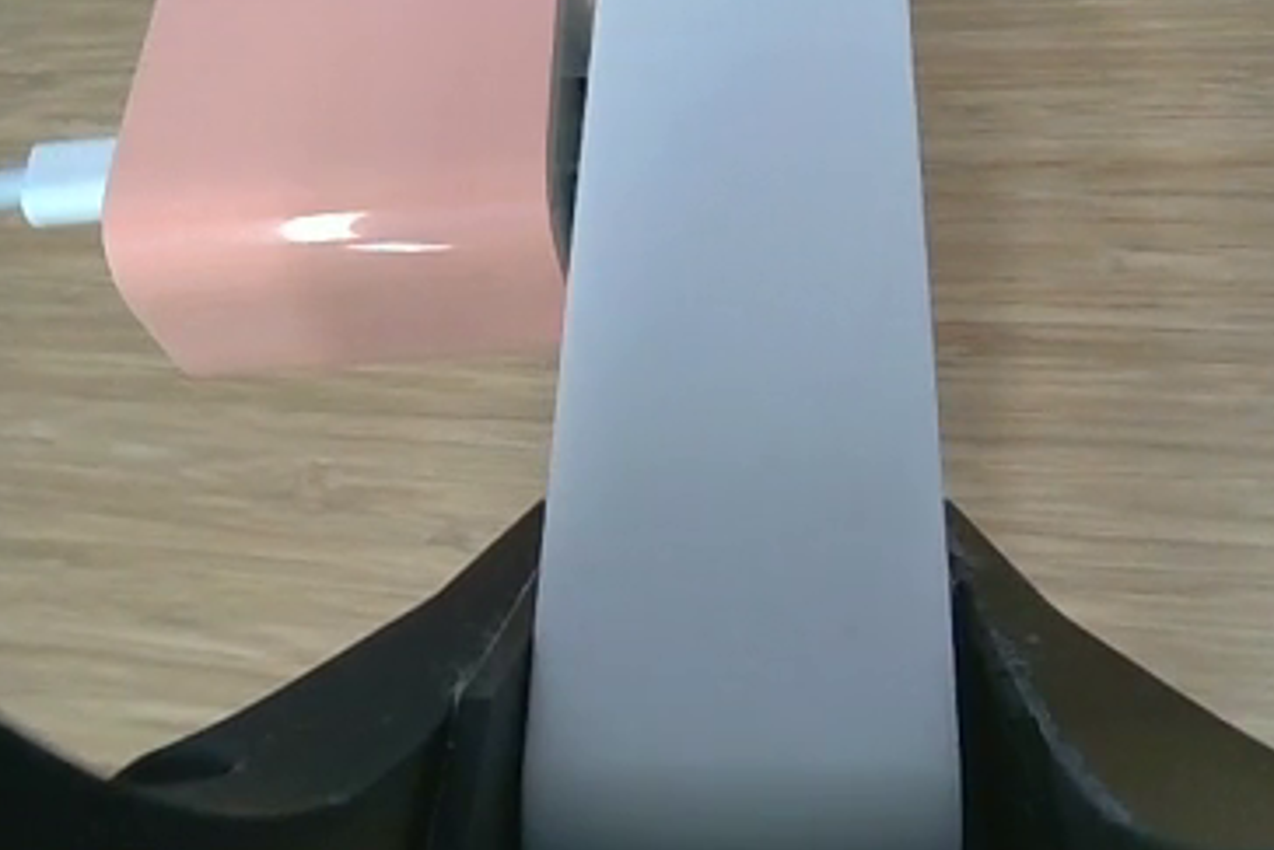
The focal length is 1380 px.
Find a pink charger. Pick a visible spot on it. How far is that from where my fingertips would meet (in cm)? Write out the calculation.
Where the fingertips would meet: pixel (749, 535), depth ≈ 14.9 cm
Pink charger: pixel (344, 145), depth ≈ 12.5 cm
Ahead = object depth - fingertip depth = 12.5 - 14.9 = -2.4 cm
Right of the fingertips ≈ -3.7 cm
Down from the fingertips ≈ -3.9 cm
Straight-line distance = √(ahead² + right² + down²) = √((-2.4)² + (-3.7)² + (-3.9)²) = 5.9 cm
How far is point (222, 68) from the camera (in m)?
0.131
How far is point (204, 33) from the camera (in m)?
0.134
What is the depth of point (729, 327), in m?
0.113
